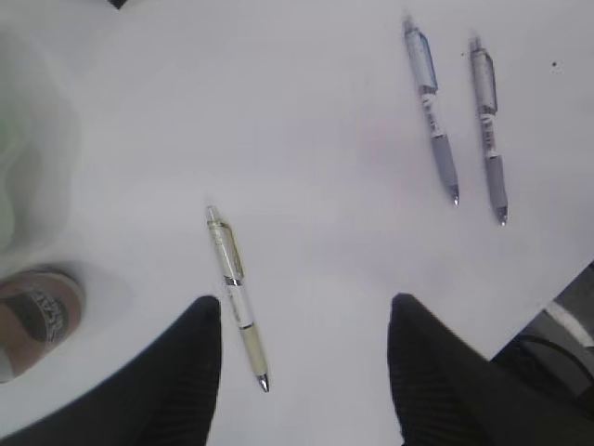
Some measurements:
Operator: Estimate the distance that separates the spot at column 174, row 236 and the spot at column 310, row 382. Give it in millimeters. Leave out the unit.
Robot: 155
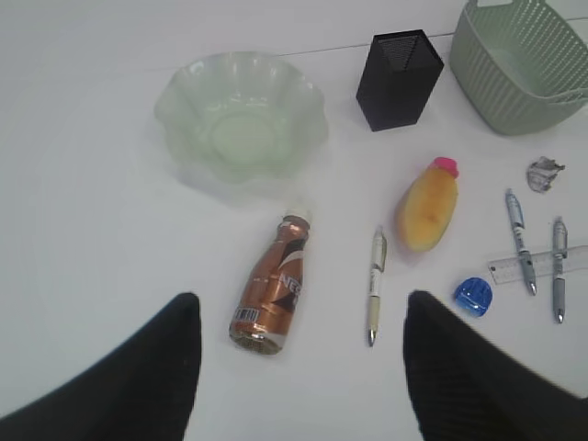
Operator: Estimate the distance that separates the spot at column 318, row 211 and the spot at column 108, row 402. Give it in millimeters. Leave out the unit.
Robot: 505
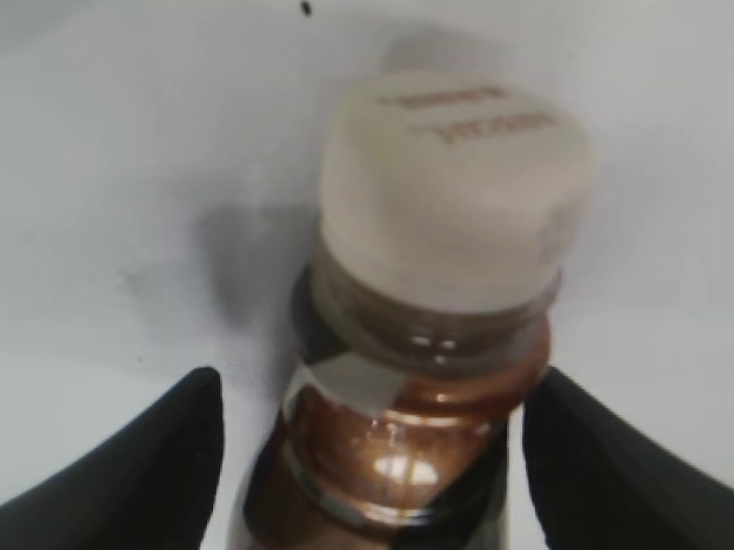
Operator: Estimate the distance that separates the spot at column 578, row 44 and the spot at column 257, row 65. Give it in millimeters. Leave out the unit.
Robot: 49
